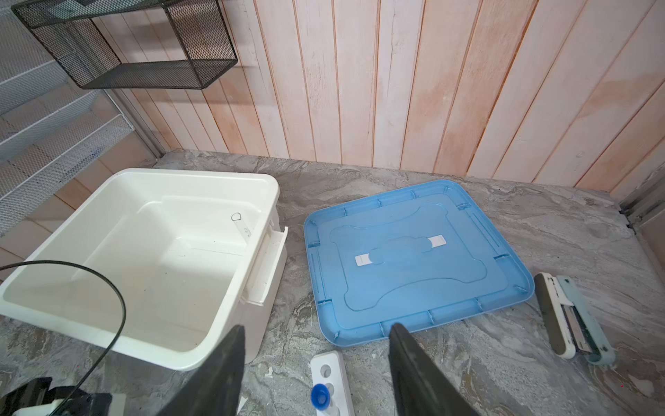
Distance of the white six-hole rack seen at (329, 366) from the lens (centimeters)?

30.4 cm

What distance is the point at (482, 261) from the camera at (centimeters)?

38.7 cm

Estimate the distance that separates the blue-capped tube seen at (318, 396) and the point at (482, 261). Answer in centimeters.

34.2 cm

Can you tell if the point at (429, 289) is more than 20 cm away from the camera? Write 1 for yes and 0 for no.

1

